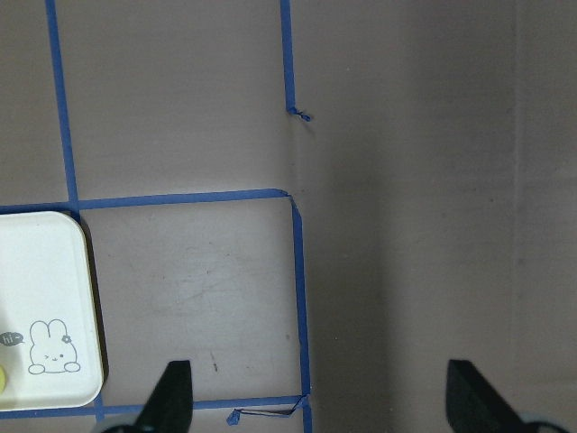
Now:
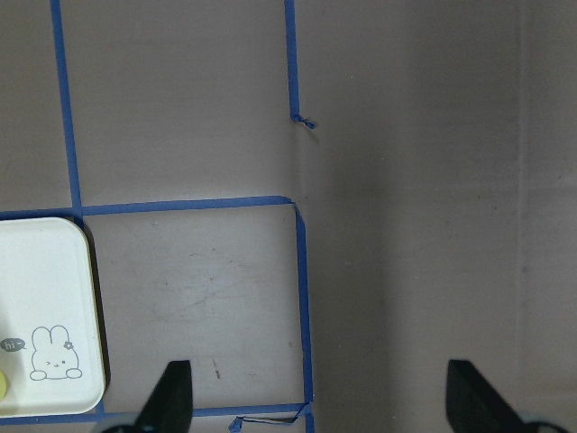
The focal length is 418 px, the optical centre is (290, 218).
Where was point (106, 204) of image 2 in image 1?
[103, 198]
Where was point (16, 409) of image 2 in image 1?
[15, 403]
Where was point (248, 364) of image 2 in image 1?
[245, 357]
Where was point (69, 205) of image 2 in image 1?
[66, 199]
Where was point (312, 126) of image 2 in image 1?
[308, 119]
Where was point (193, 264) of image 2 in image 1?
[190, 258]
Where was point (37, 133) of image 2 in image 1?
[33, 128]
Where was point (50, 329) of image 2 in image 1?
[47, 323]
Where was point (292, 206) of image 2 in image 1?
[288, 199]
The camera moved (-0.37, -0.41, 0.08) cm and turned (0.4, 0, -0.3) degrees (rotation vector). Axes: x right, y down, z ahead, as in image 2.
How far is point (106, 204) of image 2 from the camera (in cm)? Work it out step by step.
Match in image 1: (103, 198)
Lens distortion: small
Without the rotation = (103, 198) rotated by (-0.4, 0, 0.3) degrees = (103, 200)
Disparity in y = 200 - 204 = -4 px, too small to triangulate
Estimated depth: about 45.1 cm
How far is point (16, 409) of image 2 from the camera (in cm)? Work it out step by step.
Match in image 1: (15, 403)
Lens distortion: small
Without the rotation = (15, 403) rotated by (-0.4, 0, 0.3) degrees = (13, 405)
Disparity in y = 405 - 409 = -4 px, too small to triangulate
Estimated depth: about 47.7 cm
